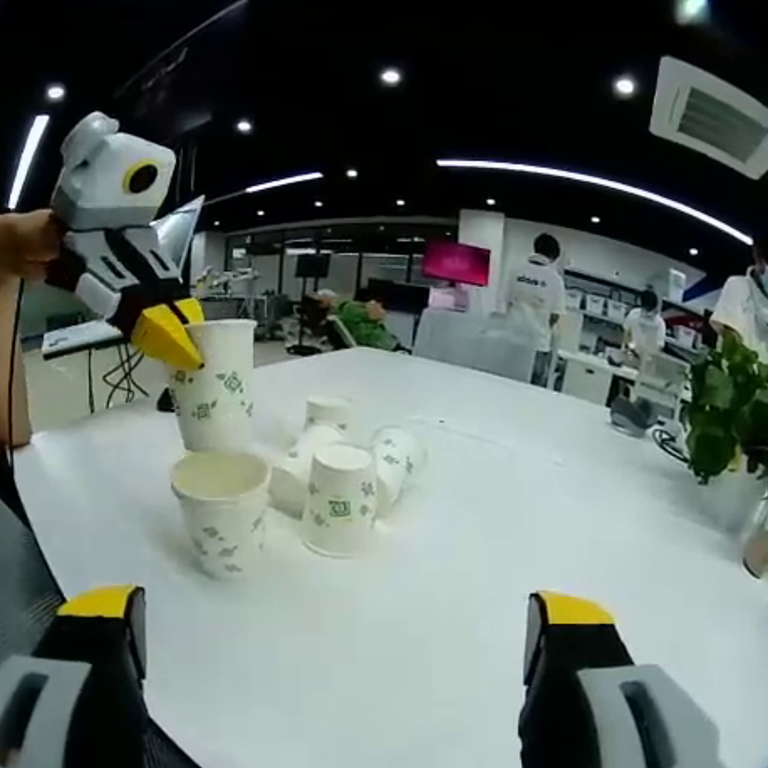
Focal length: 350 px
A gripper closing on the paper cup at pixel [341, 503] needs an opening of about 6 centimeters.
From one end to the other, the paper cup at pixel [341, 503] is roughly 10 centimeters.
